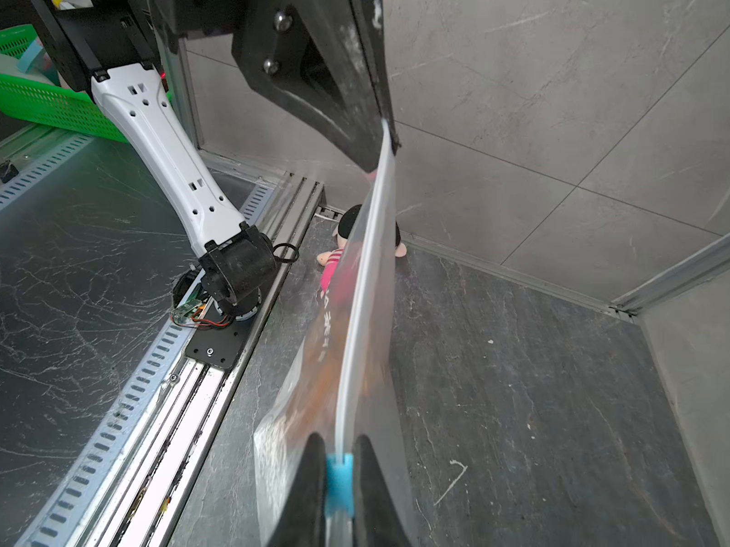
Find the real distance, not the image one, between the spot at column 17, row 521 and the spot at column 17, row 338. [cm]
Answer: 20.7 centimetres
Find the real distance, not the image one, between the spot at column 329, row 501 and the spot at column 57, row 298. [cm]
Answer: 54.7 centimetres
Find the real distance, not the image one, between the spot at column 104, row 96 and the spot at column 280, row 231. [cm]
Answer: 30.9 centimetres
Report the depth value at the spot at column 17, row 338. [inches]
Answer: 14.7 inches
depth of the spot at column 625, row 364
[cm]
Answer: 59.6 centimetres
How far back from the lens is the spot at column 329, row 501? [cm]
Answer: 7.7 centimetres
